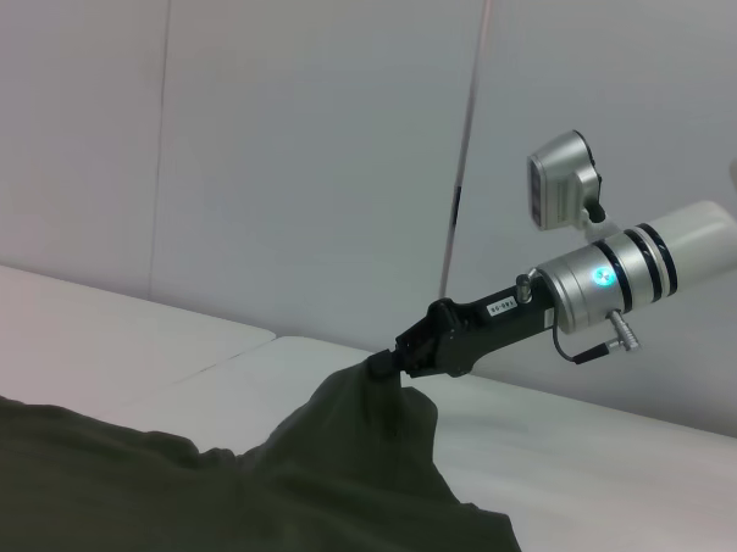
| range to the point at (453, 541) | 43 centimeters |
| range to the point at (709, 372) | 74 centimeters |
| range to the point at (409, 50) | 79 centimeters |
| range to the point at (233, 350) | 79 centimeters |
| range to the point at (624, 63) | 71 centimeters |
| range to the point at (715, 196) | 70 centimeters |
